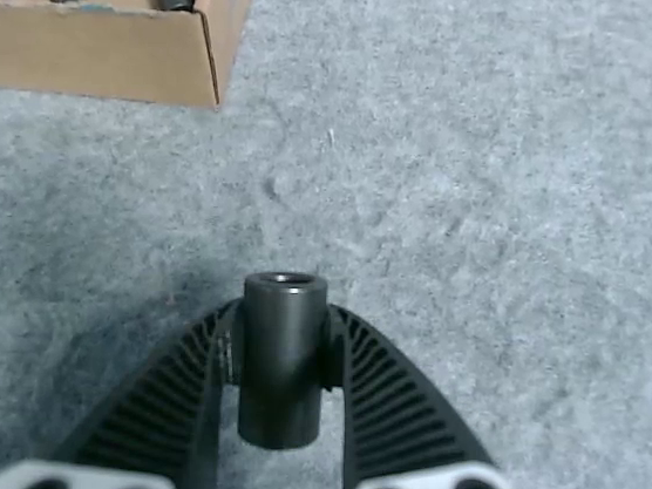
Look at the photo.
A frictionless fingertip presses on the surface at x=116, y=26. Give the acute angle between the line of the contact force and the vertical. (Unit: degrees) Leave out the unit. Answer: 89
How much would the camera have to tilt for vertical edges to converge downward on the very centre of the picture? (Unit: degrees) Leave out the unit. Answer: 29
